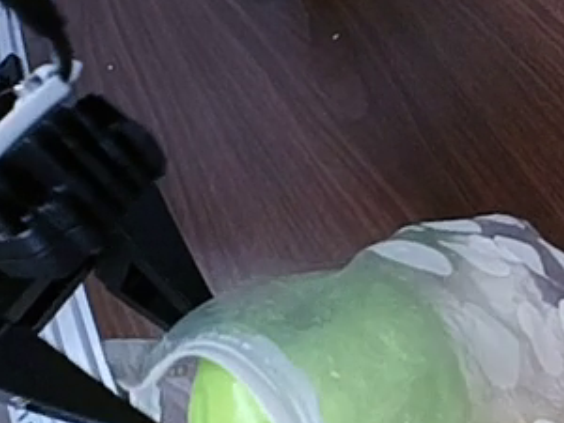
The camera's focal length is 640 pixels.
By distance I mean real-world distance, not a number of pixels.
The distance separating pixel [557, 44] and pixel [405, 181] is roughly 13.5 centimeters.
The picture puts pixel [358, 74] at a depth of 44.7 centimeters.
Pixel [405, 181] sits 40.2 centimeters from the camera.
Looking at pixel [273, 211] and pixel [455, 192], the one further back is pixel [273, 211].
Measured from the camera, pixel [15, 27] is 73.8 centimeters away.
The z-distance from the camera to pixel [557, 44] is 37.5 centimeters.
